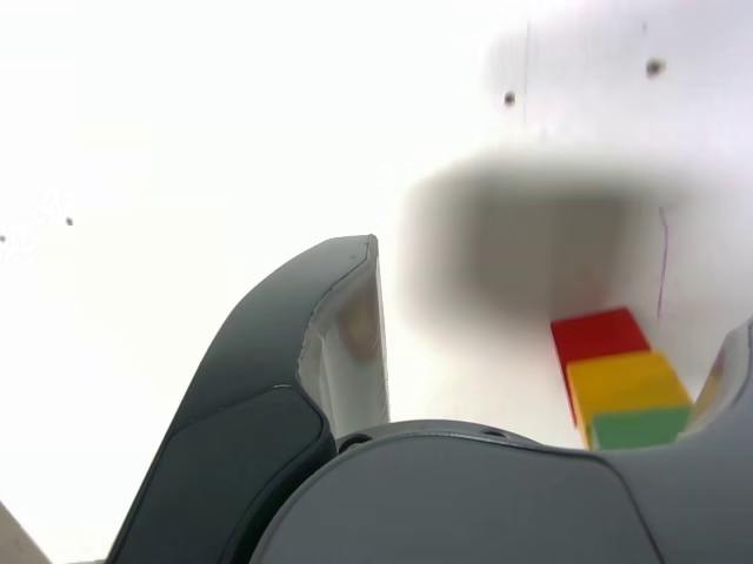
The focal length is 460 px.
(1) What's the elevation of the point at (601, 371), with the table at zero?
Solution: It's 41mm up.
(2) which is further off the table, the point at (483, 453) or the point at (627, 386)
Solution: The point at (483, 453) is higher.
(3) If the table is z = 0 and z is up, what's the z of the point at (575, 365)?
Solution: It's 33mm up.
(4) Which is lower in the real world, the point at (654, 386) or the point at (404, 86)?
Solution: The point at (404, 86) is lower.
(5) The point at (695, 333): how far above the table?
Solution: Its height is 0mm.
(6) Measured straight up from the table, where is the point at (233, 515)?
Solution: It's 191mm up.
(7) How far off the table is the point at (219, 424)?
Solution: It's 178mm up.
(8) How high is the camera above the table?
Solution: It's 224mm up.
